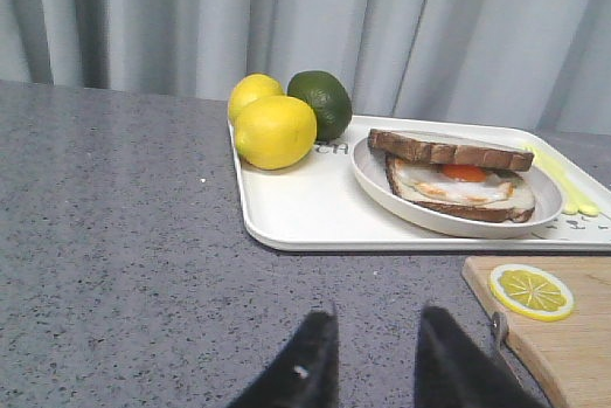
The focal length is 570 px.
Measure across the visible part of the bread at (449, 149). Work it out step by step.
Physical size ≈ 15.5 cm
Edge pixels: (368, 142), (533, 158)
Apparent size = √((533 − 368)² + (158 − 142)²) = 166 px
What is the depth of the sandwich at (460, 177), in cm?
54.3
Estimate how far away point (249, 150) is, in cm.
49.7
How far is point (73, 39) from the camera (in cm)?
60.7
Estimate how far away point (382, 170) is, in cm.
56.8
